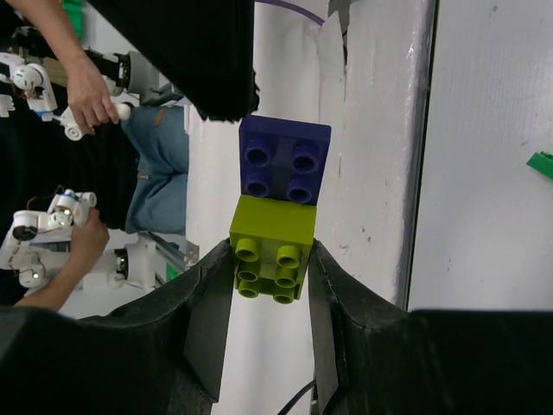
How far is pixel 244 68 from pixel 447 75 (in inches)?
10.12

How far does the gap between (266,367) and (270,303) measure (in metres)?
0.102

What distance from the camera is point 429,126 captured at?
0.295m

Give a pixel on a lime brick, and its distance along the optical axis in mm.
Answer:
(272, 246), 128 mm

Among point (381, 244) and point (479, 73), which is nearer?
point (479, 73)

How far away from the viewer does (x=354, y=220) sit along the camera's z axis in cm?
36.2

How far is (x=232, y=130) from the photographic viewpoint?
0.615 m

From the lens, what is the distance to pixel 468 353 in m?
0.031

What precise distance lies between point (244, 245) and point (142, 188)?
915 mm

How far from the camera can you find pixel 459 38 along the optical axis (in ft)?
0.892

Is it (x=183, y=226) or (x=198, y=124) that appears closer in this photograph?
(x=198, y=124)

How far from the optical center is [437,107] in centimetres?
28.8

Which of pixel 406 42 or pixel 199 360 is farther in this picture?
pixel 406 42

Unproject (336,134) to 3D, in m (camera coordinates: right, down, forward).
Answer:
(0.062, -0.083, 0.395)

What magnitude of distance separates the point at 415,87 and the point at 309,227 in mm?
233

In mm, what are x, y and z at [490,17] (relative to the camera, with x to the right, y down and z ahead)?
(155, -141, 253)

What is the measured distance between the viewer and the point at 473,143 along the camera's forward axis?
26.4 cm

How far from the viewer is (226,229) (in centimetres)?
64.2
